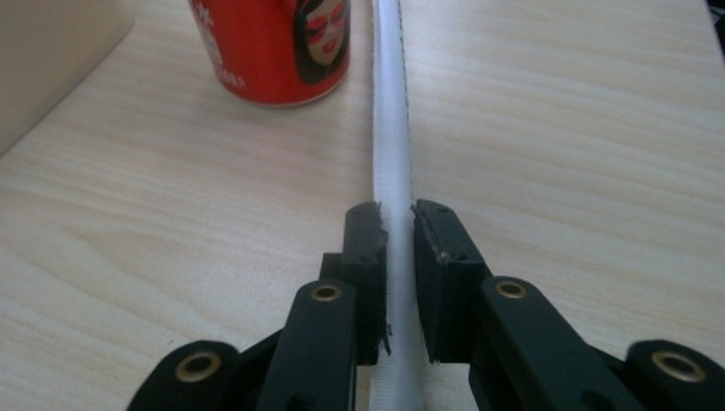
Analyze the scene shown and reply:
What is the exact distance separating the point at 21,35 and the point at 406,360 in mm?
162

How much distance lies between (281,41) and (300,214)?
0.186ft

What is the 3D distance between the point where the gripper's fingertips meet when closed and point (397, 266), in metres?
0.02

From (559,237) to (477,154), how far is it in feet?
0.13

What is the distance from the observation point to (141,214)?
124mm

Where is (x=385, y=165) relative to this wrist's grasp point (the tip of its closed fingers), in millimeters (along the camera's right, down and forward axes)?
(-2, -19, 0)

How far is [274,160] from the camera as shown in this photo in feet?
0.45

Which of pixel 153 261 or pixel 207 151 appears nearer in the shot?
pixel 153 261

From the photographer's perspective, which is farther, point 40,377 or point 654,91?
point 654,91

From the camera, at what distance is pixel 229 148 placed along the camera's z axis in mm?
139

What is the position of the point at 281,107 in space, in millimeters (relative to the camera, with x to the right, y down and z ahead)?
(-32, -39, 149)

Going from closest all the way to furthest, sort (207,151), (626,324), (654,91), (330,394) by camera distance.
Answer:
(330,394), (626,324), (207,151), (654,91)

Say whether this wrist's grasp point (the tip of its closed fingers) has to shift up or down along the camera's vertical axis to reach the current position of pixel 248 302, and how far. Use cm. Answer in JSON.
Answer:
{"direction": "down", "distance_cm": 2.2}

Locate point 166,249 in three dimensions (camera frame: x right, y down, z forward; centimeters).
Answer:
(-6.2, 1.4, 11.9)

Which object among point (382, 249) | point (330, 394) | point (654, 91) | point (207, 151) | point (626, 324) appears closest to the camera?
point (330, 394)

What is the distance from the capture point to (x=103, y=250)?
117 millimetres

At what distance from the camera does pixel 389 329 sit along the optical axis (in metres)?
0.09

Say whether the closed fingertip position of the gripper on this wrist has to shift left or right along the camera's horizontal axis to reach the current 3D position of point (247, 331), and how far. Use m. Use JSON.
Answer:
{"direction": "left", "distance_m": 0.042}

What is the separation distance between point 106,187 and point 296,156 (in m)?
0.07

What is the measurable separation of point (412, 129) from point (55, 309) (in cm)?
13.0

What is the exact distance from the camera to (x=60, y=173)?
13.1cm

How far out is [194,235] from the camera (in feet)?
0.40

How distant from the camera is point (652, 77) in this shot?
0.544ft

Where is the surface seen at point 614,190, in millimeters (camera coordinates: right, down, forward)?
(92, -5, 135)

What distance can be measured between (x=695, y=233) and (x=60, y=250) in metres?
0.21

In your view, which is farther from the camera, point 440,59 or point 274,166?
point 440,59

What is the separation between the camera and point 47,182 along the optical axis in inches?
5.09
